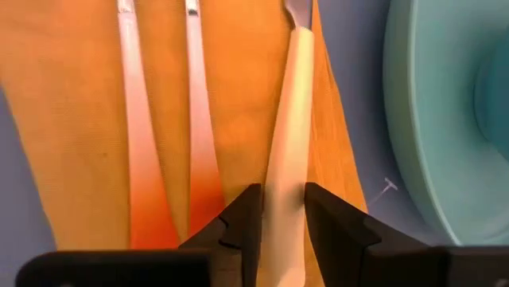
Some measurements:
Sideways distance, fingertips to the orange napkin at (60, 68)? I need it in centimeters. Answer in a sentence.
The lateral offset of the orange napkin at (60, 68) from the gripper fingertips is 7.5 centimeters to the left.
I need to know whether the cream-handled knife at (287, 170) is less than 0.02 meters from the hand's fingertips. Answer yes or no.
yes
